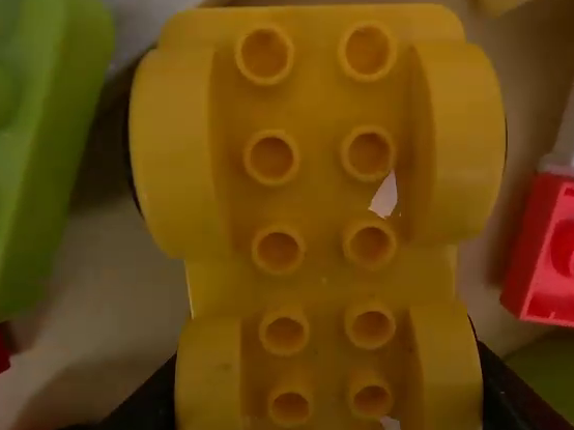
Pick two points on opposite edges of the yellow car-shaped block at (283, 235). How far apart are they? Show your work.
Physical span ≈ 5.1 cm
Opposite edges: (152, 235), (476, 235)
Span in pixels = 476 − 152 = 324 px
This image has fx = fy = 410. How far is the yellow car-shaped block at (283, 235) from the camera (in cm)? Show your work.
Depth = focal length × physical span / span in pixels = 410 × 5.1 / 324 = 6.5 cm
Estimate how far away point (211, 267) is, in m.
0.069
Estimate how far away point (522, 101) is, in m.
0.091
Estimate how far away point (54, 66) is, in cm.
5.2
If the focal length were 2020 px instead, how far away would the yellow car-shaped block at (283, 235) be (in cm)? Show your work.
Depth = focal length × physical span / span in pixels = 2020 × 5.1 / 324 = 31.8 cm
